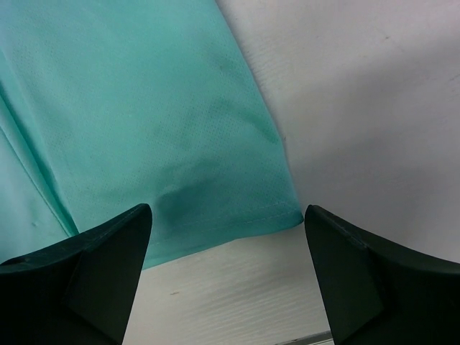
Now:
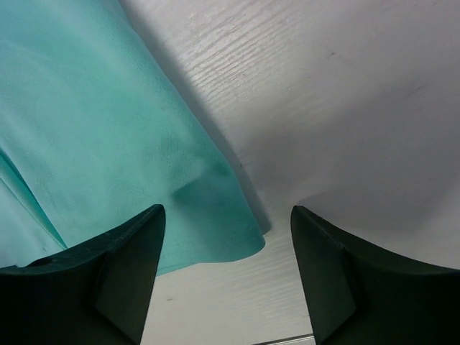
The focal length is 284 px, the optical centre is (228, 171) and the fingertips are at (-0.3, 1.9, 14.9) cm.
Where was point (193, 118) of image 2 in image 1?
[251, 80]
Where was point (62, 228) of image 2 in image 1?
[71, 195]
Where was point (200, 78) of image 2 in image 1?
[259, 47]
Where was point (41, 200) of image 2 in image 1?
[53, 160]
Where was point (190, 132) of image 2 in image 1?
[244, 94]
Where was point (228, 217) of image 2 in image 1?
[268, 189]
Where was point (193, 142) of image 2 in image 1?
[245, 105]
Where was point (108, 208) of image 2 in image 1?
[132, 174]
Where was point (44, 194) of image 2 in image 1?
[59, 153]
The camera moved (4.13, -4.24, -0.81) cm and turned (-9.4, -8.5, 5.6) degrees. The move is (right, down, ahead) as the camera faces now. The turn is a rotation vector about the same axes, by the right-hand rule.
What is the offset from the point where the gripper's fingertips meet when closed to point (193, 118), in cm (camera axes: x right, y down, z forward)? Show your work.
Match in image 1: (251, 80)
Lens distortion: small
Without the rotation = (251, 80) rotated by (9.4, 8.5, -5.6) degrees = (285, 18)
Disparity in y = 18 - 118 = -100 px
Pixels from centre = 18 - 171 = -153 px
Depth = (focal length * move down - pixels from centre * move ahead) / disparity = (284 * (-4.24) - (-153) * (-0.81)) / (-100) = (-1204.16 - 123.93) / (-100) = -1328.09 / (-100) = 13.3 cm
Right of the camera = (x - centre x) * depth / focal length = (193 - 228) * 13.3 / 284 = -1.6 cm
Down from the camera = (y - centre y) * depth / focal length = (118 - 171) * 13.3 / 284 = -2.5 cm
Offset = (right, down, depth) - fingertips = (-1.6, -2.5, 13.3) - (-0.3, 1.9, 14.9) = (-1.3, -4.4, -1.6) cm
Is that point where the fingertips would close? no
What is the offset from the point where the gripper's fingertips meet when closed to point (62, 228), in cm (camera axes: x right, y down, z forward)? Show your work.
Match in image 1: (71, 195)
Lens distortion: small
Without the rotation = (71, 195) rotated by (9.4, 8.5, -5.6) degrees = (123, 160)
Disparity in y = 160 - 228 = -68 px
Pixels from centre = 160 - 171 = -11 px
Depth = (focal length * move down - pixels from centre * move ahead) / disparity = (284 * (-4.24) - (-11) * (-0.81)) / (-68) = (-1204.16 - 8.91) / (-68) = -1213.07 / (-68) = 17.8 cm
Right of the camera ≈ -10.6 cm
Down from the camera ≈ 3.6 cm
Offset = (right, down, depth) - fingertips = (-10.6, 3.6, 17.8) - (-0.3, 1.9, 14.9) = (-10.3, 1.7, 2.9) cm
Is that point where the fingertips would close? no
